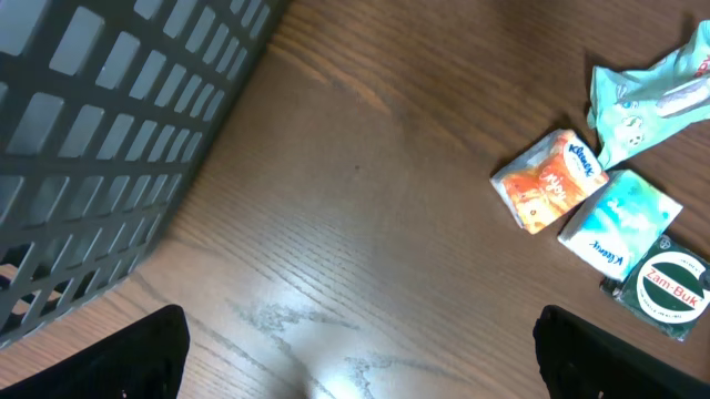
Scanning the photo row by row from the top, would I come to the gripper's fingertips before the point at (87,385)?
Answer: Yes.
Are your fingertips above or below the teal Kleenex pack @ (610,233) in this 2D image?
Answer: The fingertips appear below the teal Kleenex pack @ (610,233) in the 2D image.
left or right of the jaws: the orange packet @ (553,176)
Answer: I'd say right.
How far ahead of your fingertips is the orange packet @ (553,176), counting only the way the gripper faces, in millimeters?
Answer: I'd say 182 millimeters.
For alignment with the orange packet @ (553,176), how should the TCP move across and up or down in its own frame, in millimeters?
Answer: The in-plane displacement from the gripper axis to the orange packet @ (553,176) amounts to 149 millimeters to the right and 31 millimeters down.
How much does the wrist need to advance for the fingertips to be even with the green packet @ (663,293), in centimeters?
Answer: 14.7 centimeters from the fingertips.
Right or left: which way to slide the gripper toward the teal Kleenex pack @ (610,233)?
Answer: Hmm, right.
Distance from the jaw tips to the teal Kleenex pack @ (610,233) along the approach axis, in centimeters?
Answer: Still 16.5 centimeters.
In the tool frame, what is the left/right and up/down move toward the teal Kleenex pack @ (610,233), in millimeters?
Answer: Move the gripper 195 millimeters to the right and 71 millimeters down.
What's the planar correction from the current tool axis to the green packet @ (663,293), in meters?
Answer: The sideways and vertical offset from the gripper's axis to the green packet @ (663,293) is 0.239 meters to the right and 0.115 meters down.
